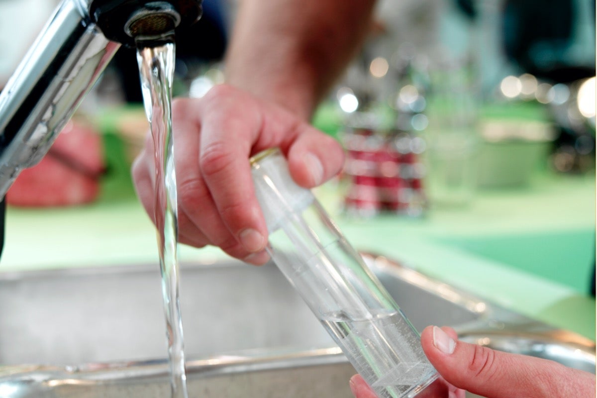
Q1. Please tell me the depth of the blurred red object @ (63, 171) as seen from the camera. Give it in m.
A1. Approximately 1.63 metres

